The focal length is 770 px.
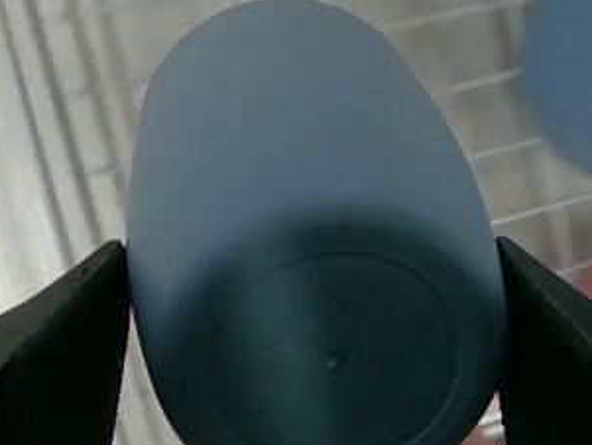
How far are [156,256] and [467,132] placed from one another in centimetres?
23.5

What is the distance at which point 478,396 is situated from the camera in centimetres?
11.8

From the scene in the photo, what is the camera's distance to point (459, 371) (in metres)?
0.115

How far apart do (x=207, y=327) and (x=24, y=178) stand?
209 mm

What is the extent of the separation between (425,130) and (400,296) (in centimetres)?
3.2

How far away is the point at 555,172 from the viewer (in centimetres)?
33.6

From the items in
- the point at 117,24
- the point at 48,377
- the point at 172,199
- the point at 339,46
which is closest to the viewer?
the point at 48,377

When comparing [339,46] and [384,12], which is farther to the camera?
[384,12]

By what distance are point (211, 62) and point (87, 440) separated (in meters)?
0.073

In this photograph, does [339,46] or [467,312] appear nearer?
[467,312]

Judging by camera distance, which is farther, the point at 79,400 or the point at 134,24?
the point at 134,24

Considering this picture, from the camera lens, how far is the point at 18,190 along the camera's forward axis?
0.294 m

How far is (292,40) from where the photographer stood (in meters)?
0.147

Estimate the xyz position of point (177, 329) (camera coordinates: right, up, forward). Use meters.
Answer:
(-0.016, -0.015, 0.108)

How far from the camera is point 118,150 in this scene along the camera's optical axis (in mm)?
300

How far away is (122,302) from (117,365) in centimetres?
1.0

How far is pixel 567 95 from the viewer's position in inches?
10.30

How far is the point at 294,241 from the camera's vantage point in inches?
4.12

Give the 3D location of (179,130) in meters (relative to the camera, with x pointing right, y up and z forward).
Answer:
(-0.020, 0.016, 0.133)

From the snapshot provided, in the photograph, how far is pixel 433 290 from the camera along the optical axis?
109mm

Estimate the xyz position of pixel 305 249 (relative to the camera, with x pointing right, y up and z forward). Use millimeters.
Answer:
(1, -3, 105)

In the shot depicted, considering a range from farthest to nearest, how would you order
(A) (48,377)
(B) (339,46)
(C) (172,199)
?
(B) (339,46)
(C) (172,199)
(A) (48,377)

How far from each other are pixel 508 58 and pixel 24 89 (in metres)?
0.198
